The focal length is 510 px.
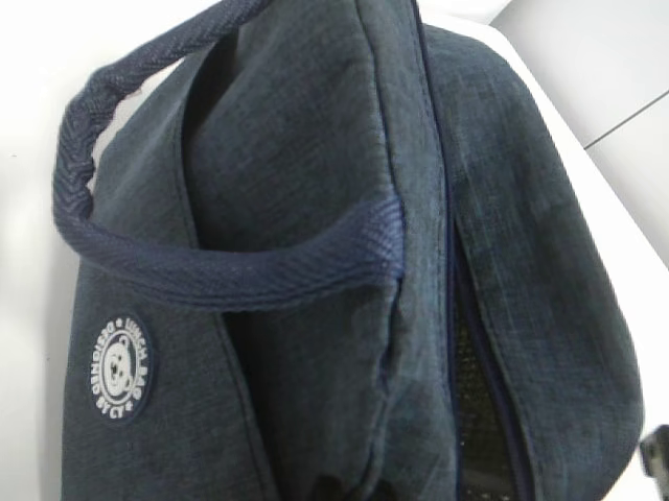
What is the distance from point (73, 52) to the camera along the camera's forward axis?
0.374 m

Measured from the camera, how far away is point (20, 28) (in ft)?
1.178

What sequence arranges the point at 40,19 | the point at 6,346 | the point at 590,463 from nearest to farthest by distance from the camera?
the point at 590,463 → the point at 6,346 → the point at 40,19

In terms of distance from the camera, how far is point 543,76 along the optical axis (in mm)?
755

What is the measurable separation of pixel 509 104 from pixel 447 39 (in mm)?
33

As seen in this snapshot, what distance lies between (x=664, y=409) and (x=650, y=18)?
0.479 meters

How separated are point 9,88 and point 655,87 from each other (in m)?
0.707

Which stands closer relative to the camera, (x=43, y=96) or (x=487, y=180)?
(x=487, y=180)

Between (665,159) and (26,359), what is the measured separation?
72.4 cm

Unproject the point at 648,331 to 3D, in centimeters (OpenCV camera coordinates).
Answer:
(32.2, 10.0, 53.2)

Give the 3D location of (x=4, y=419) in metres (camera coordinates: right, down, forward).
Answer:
(-0.153, 0.086, 0.240)

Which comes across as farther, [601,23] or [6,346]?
[601,23]

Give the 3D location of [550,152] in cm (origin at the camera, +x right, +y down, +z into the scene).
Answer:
(7.5, -2.8, 17.9)

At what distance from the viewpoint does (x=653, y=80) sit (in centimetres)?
66.2

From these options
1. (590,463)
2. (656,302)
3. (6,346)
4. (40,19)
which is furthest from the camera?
(656,302)

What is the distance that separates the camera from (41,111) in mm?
335

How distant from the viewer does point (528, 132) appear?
182 mm

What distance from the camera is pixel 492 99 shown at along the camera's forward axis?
0.184 m

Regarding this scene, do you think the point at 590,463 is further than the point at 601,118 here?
No

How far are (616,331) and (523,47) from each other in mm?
701

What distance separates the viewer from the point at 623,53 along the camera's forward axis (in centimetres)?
68.2

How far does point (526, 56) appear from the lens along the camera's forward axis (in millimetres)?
764

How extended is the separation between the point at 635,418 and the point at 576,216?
0.064 meters
